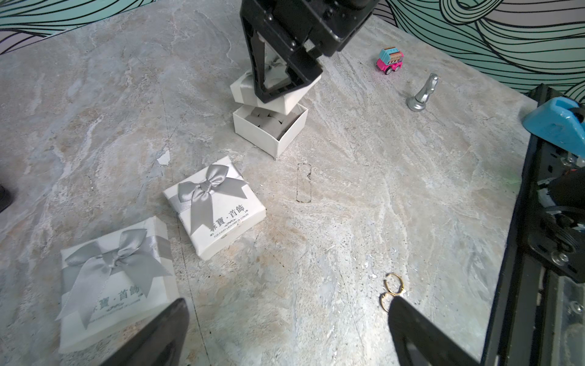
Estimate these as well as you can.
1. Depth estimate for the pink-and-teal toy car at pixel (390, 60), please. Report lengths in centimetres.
Somewhere near 37.3 centimetres.
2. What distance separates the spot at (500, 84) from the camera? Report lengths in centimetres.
The spot at (500, 84) sits about 42.3 centimetres away.
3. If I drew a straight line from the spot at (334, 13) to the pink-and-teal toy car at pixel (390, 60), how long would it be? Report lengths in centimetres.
Roughly 31.2 centimetres.
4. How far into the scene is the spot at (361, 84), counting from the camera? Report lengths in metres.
Maybe 0.374 metres.
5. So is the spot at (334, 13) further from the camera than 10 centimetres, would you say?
yes
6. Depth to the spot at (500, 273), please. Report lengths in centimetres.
24.4 centimetres or so.
